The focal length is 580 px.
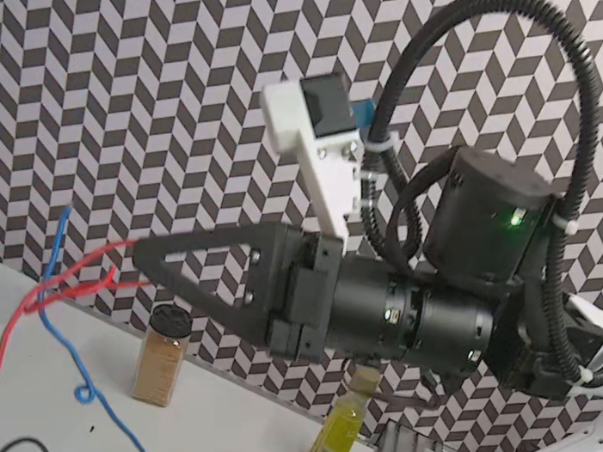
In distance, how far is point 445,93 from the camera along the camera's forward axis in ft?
2.193

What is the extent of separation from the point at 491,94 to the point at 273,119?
0.403 metres

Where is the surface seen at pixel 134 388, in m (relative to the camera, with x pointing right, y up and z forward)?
(-0.187, -0.179, 0.688)

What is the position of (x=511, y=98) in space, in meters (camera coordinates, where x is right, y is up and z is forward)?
(0.235, 0.130, 0.651)

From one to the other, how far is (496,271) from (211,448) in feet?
1.554

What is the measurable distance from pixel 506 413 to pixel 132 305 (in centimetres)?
53.6

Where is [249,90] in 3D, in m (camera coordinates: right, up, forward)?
(-0.049, 0.135, 0.728)

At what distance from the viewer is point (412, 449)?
0.735 m

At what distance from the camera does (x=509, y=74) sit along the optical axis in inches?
25.40

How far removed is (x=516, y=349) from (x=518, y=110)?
40.6 centimetres

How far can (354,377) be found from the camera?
610 mm

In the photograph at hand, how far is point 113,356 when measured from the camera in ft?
2.460

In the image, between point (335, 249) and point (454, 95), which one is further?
point (454, 95)

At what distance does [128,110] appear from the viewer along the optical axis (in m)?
0.776

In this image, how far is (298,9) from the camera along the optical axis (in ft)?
2.272

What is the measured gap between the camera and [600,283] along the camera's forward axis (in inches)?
26.26

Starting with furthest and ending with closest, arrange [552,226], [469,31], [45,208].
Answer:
[45,208] > [469,31] > [552,226]

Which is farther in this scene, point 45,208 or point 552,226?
point 45,208

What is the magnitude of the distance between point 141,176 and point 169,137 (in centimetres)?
6.3

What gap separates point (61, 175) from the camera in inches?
32.45

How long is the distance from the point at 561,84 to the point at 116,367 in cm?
59.5

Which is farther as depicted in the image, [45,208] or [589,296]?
[45,208]

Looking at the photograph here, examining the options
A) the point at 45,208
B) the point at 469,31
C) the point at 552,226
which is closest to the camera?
the point at 552,226
